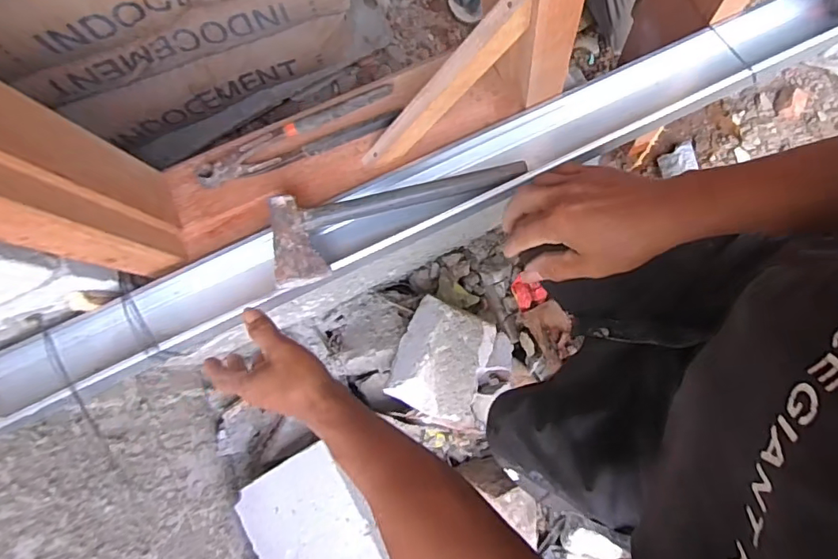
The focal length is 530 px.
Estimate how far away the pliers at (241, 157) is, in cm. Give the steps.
Edges: (194, 172), (392, 89)
Physical size parallel to the image plane ≈ 23.2 cm
Size in the image = √((392 − 194)² + (172 − 89)²) = 215 px
Depth = focal length × physical size / size in the image = 530 × 23.2 / 215 = 57.2 cm
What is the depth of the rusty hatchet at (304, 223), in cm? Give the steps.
Edges: (269, 208), (526, 172)
Physical size parallel to the image plane ≈ 27.9 cm
Size in the image = √((526 − 269)² + (208 − 172)²) = 260 px
Depth = focal length × physical size / size in the image = 530 × 27.9 / 260 = 56.9 cm
